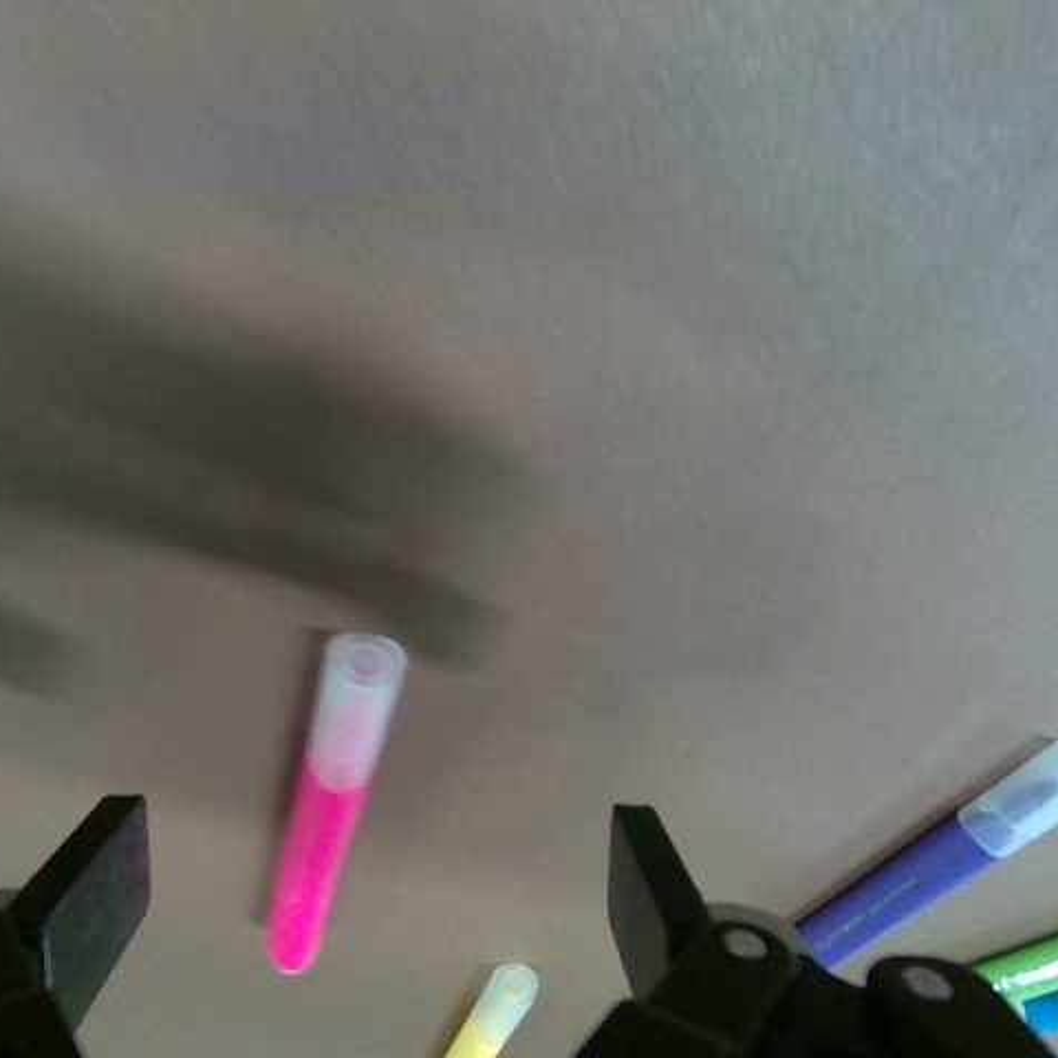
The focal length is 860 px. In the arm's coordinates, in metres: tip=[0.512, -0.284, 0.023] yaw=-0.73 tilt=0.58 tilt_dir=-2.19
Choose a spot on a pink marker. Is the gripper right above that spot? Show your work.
Pink marker: pixel (364, 666)
Spot straight below the gripper: (374, 765)
Offset right in the image ≈ -0.001 m
Offset up in the image ≈ 0.028 m
Image right, in the arm's axes = (cos(yaw), sin(yaw)) = (cos(-0.73), sin(-0.73)) = (0.745, -0.667)
Image up, in the arm's axes = (-sin(yaw), cos(yaw)) = (0.667, 0.745)
Move = offset right × image right + offset up × image up = -0.001 × (0.745, -0.667) + 0.028 × (0.667, 0.745) = (0.018, 0.022) m
New position = tip + move = (0.512, -0.284) + (0.018, 0.022) = (0.530, -0.262) m
Distance to move = √(0.018² + 0.022²) = 0.028 m
Lined up (within 0.02 m)? 0.028 ≥ 0.02, so no
